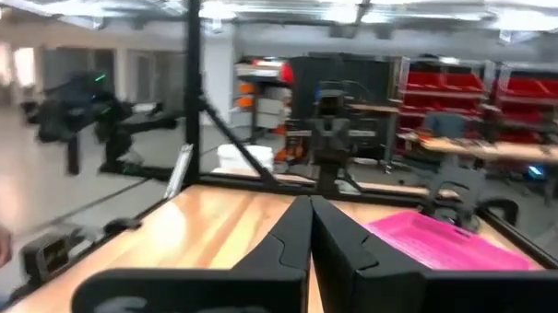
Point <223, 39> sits 497 cm from the camera.
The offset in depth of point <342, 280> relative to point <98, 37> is -475 cm.
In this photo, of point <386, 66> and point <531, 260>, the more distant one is point <386, 66>.
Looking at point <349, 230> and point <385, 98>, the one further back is point <385, 98>.
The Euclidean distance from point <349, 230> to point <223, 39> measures 537 cm.
